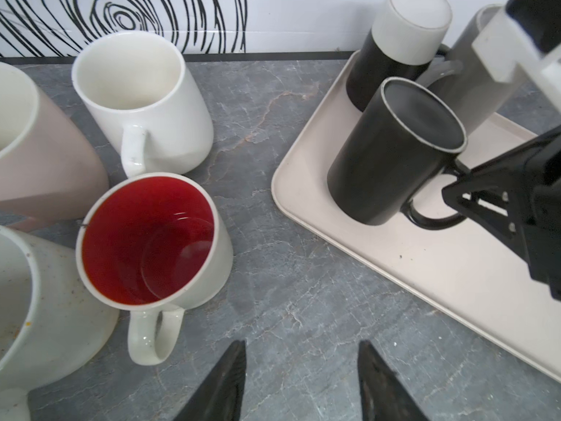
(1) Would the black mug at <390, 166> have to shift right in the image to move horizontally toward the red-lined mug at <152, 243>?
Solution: no
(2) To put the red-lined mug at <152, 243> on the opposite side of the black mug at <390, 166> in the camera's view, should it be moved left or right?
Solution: right
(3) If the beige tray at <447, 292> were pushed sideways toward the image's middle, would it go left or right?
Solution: left
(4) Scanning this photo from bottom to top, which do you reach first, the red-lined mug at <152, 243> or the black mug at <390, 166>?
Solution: the red-lined mug
